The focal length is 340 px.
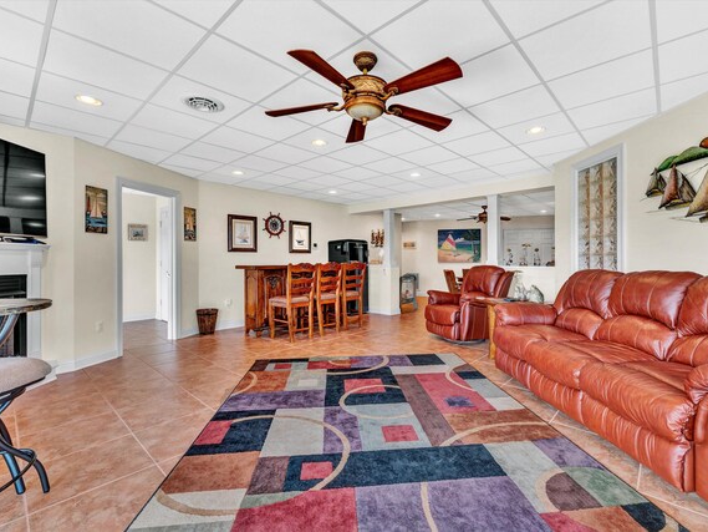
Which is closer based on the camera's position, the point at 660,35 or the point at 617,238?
the point at 660,35

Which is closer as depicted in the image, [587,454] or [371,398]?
[587,454]

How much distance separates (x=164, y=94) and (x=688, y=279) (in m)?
4.01

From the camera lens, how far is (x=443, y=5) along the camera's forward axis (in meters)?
1.68

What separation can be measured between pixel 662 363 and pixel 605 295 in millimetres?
901

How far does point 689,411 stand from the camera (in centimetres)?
140

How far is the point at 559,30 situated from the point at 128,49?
2.50 meters

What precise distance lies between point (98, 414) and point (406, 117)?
9.96ft

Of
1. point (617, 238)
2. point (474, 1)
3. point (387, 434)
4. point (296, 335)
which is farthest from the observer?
point (296, 335)

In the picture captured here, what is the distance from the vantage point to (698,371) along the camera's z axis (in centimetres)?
139

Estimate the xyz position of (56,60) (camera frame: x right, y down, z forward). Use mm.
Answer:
(-1877, -1303, 2238)

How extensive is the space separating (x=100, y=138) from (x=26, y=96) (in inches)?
38.0

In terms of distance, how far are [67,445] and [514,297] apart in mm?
4794

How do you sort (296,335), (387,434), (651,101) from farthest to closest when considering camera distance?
(296,335) → (651,101) → (387,434)

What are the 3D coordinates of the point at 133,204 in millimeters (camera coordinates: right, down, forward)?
(-4058, -1132, 6468)

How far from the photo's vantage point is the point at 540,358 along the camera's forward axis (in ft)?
7.76

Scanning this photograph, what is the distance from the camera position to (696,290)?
206 cm

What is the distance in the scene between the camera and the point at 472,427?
2132mm

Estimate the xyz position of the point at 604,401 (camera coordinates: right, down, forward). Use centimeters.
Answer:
(140, 76, 181)

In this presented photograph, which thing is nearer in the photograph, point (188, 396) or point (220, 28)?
point (220, 28)

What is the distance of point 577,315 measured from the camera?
2.89m

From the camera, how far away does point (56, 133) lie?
3.51 meters

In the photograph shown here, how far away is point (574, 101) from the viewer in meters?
2.63
